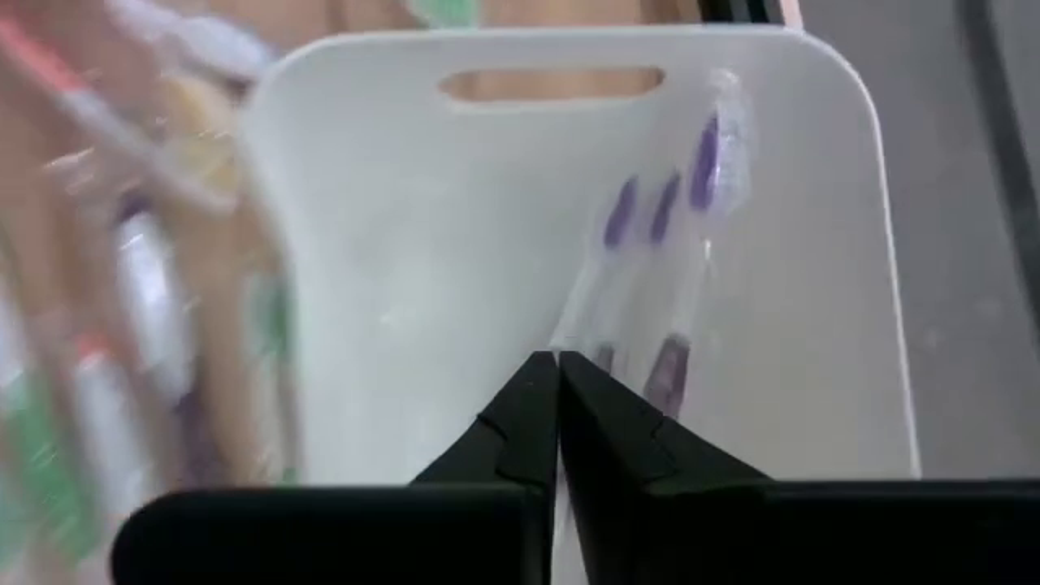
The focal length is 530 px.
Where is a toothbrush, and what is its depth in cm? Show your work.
Position in the image: (147, 275)
Edge pixels: (139, 348), (192, 334)
Apparent span = √((192 - 139)² + (348 - 334)²) = 55 px
Actual span ≈ 1.7 cm
Distance from the camera = focal length × actual span / apparent span = 530 × 1.7 / 55 = 16.4 cm
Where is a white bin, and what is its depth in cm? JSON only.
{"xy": [431, 194], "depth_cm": 17.2}
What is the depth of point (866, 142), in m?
0.119
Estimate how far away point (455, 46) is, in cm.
11.8
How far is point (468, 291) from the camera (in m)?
0.179
